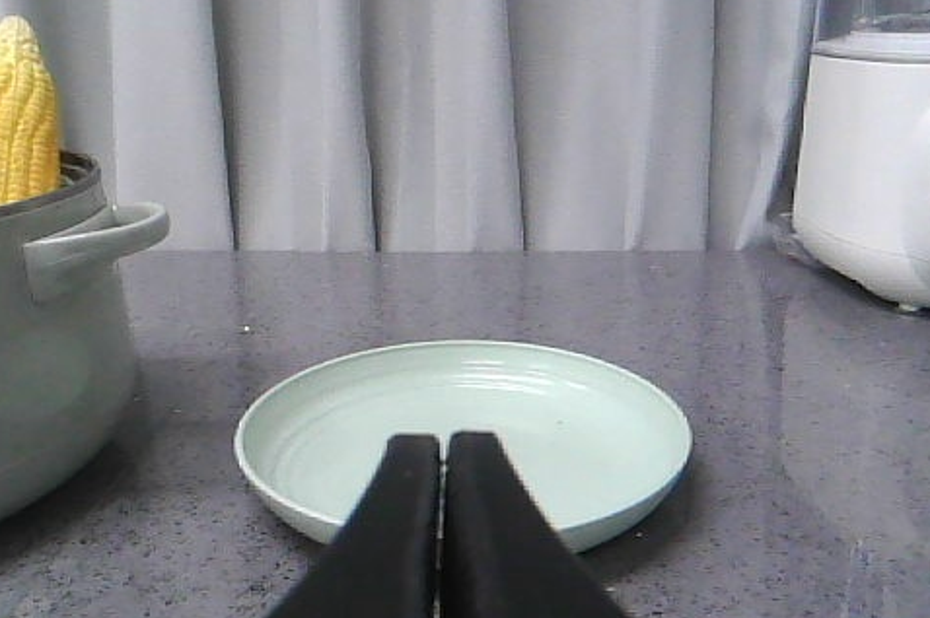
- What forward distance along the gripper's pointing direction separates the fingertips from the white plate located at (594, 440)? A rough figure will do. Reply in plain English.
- That'd be 28 centimetres.
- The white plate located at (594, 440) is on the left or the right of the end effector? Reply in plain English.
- Right, as far as I can tell.
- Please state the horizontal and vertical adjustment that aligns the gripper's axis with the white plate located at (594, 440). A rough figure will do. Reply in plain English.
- The gripper should go 7 centimetres right and 16 centimetres down.
